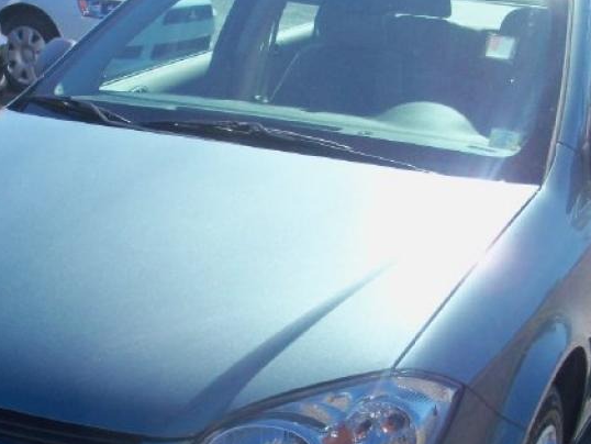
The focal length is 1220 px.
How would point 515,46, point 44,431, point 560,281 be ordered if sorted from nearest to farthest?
point 44,431 → point 560,281 → point 515,46

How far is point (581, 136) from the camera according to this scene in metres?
3.39

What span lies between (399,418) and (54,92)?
1952 mm

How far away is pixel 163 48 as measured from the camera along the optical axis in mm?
4123

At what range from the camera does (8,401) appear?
234 cm

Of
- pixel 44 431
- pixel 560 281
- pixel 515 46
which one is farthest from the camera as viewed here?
pixel 515 46

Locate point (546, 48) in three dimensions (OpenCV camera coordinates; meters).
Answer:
(0.71, -0.49, 3.58)

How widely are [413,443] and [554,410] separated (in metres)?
0.73

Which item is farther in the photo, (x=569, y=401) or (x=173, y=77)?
(x=173, y=77)

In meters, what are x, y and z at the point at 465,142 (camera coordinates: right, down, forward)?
(0.46, -0.22, 3.38)

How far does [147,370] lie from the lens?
237 cm

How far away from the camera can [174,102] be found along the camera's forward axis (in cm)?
371

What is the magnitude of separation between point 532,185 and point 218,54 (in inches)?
51.7

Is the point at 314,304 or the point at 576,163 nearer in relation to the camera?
the point at 314,304

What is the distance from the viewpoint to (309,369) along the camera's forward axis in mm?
2400

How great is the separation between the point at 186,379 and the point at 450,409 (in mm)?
538

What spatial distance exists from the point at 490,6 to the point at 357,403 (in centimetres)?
181

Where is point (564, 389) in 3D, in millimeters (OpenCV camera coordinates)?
(691, 433, 3183)

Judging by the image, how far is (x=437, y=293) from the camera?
104 inches

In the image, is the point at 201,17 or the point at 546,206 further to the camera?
the point at 201,17

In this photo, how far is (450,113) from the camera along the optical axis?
11.5 ft

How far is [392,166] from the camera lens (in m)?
3.25

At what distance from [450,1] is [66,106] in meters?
1.23
